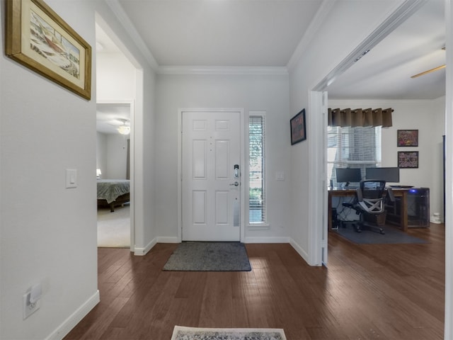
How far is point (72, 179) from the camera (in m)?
1.340
